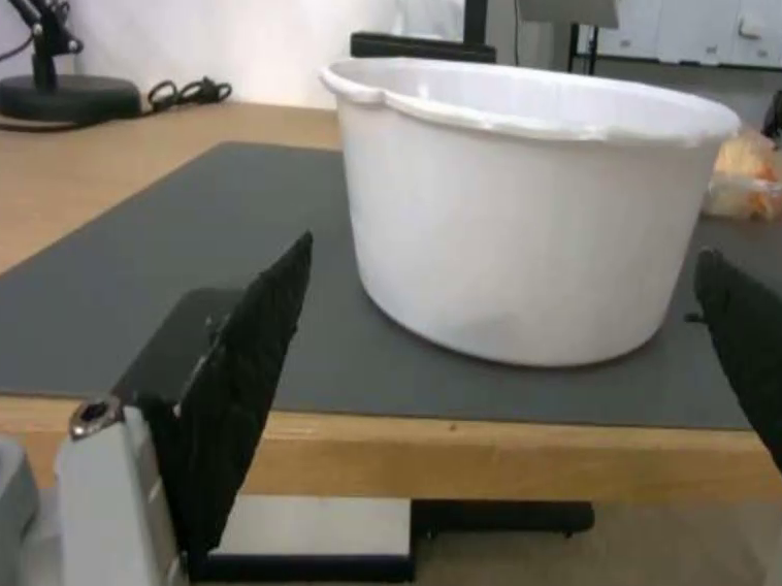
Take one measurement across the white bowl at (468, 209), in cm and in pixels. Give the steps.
Actual span ≈ 17.0 cm
Edges: (349, 195), (689, 236)
Span in pixels = √((689 − 349)² + (236 − 195)²) = 342 px
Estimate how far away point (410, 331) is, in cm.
26.3
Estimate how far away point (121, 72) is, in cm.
76.7
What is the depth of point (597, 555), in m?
1.18
